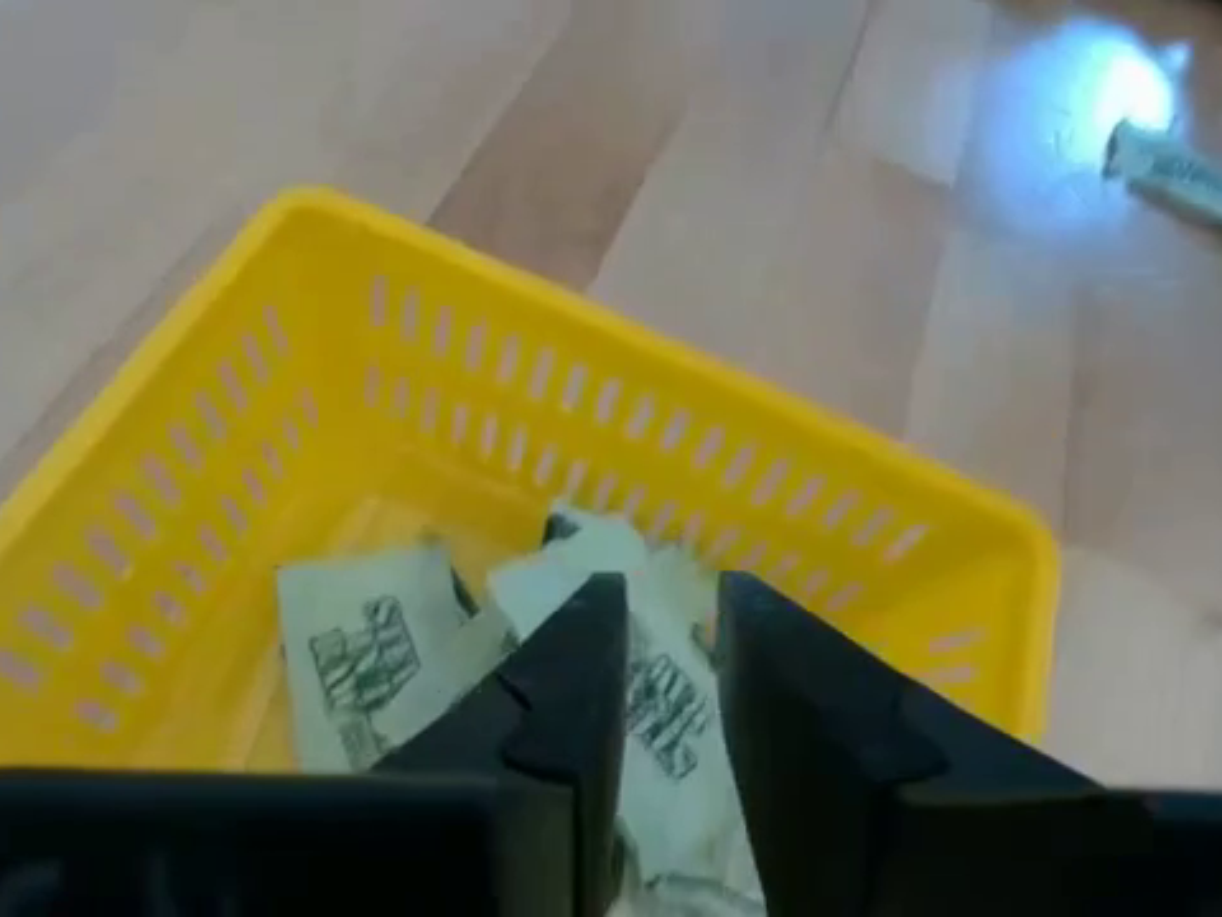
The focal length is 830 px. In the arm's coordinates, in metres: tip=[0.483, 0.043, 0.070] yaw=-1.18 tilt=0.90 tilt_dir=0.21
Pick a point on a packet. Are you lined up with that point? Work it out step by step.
Packet: pixel (668, 727)
Spot straight below the gripper: (548, 729)
Gap right in the image ≈ 0.015 m
Gap up in the image ≈ -0.005 m
Image right, in the arm's axes = (cos(yaw), sin(yaw)) = (cos(-1.18), sin(-1.18)) = (0.381, -0.925)
Image up, in the arm's axes = (-sin(yaw), cos(yaw)) = (0.925, 0.381)
Move = gap right × image right + gap up × image up = 0.015 × (0.381, -0.925) + (-0.005) × (0.925, 0.381) = (0.001, -0.016) m
Target = tip + move = (0.483, 0.043) + (0.001, -0.016) = (0.484, 0.027) m
Distance to move = √(0.001² + (-0.016)²) = 0.016 m
Lined up (within 0.02 m)? 0.016 < 0.02, so yes
